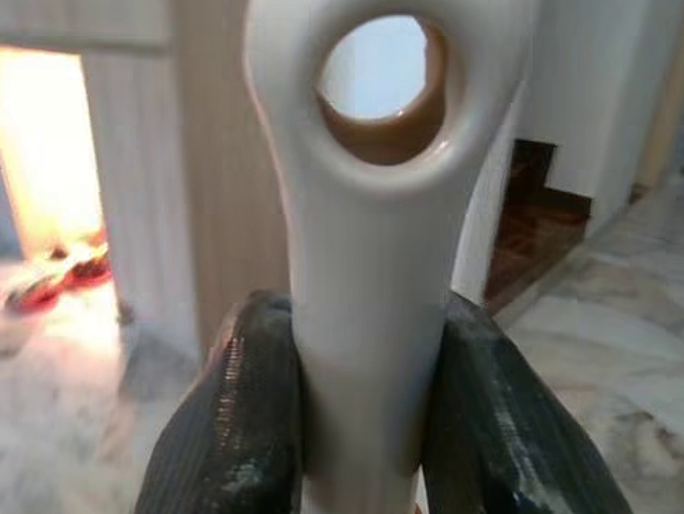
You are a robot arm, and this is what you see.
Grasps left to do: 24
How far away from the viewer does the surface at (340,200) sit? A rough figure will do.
6cm
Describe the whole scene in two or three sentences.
A pale, smooth handle with a hole near its top stands upright between two dark gripper fingers. Behind it is a blurry indoor space with a marble-patterned floor and pale walls or panels. Bright light comes through an opening on the left, where some reddish items lie on the floor, and a dark brown area is visible on the right.
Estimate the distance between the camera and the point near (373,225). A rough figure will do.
6cm
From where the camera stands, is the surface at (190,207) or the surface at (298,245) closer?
the surface at (298,245)
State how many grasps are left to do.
24 grasps
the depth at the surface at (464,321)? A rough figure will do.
8cm
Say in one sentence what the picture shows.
The picture shows a gripper's dark fingers on either side of a cream-coloured handle with a hole in it, inside a building with a marble-like floor.
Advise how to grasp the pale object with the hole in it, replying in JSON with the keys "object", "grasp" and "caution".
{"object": "pale handle with a round hole near its end", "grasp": "close the fingers evenly on both sides of the straight shaft", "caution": "the surface looks smooth, so hold it firmly enough to stop it slipping or twisting"}
